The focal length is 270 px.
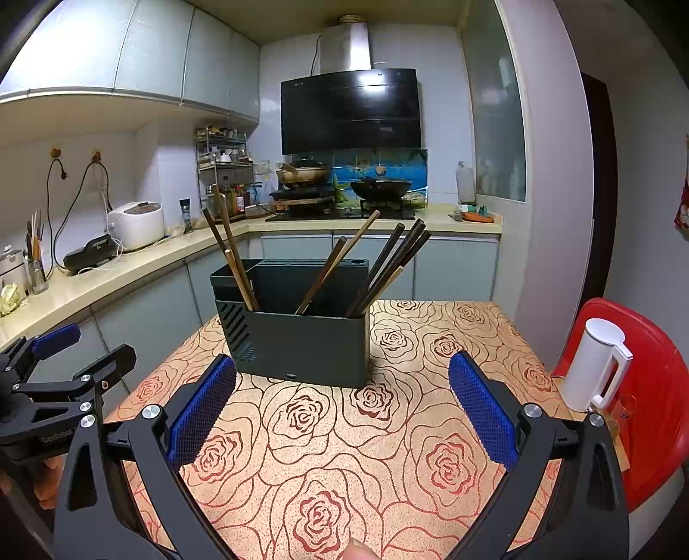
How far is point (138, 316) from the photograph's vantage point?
0.644 m

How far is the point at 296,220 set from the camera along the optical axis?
1255mm

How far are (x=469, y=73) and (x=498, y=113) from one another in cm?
58.9

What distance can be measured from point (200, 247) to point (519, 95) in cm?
132.3

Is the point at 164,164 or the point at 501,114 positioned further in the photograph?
the point at 164,164

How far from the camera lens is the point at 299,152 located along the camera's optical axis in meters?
1.485

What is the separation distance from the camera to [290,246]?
1.242 meters

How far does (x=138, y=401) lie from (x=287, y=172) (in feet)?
4.119

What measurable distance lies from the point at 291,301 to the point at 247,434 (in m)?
0.189

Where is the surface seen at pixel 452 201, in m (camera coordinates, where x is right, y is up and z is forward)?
(0.693, 0.507, 1.508)

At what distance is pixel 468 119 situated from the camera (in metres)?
1.282

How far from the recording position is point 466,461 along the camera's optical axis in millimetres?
215

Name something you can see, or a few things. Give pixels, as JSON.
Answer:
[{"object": "white kettle", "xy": [597, 366]}, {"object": "red stool", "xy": [655, 409]}]

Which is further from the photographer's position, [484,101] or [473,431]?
[484,101]

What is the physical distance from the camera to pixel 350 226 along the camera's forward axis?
3.771 feet

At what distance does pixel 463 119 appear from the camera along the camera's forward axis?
129.3cm

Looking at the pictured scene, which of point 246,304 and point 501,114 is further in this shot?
point 501,114

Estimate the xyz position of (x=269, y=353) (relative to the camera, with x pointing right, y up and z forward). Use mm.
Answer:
(-102, -100, 356)
